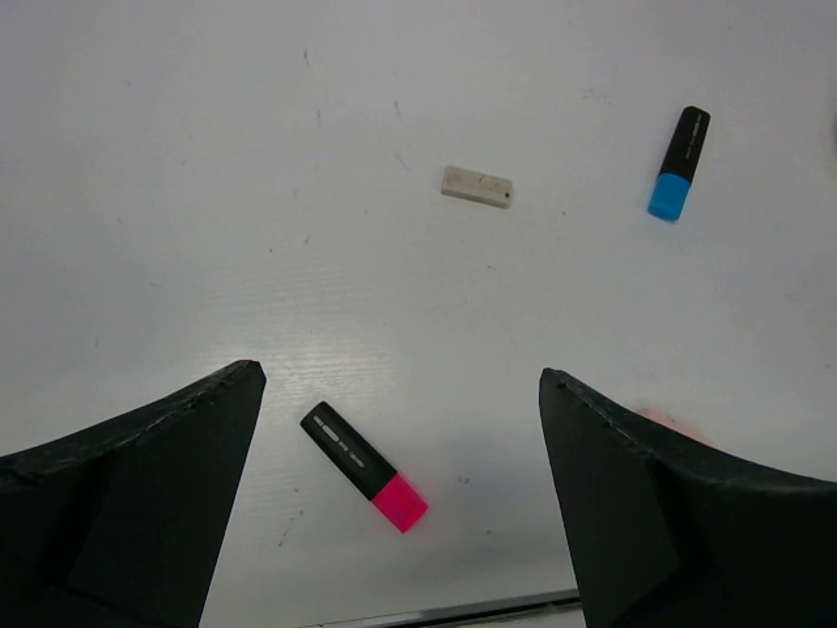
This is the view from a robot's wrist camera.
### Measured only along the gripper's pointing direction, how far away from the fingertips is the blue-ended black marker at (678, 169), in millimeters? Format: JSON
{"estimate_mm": 276}

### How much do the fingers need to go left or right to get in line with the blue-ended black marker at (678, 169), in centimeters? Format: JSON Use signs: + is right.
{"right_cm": 21.4}

